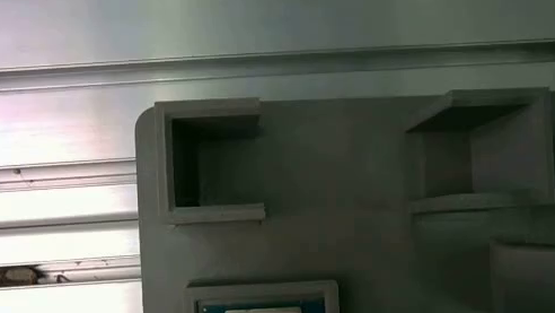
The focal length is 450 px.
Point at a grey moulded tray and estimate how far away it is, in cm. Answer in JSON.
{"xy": [479, 153], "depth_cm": 17.4}
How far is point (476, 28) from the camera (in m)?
0.186
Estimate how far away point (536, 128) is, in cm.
14.3
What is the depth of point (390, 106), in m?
0.179
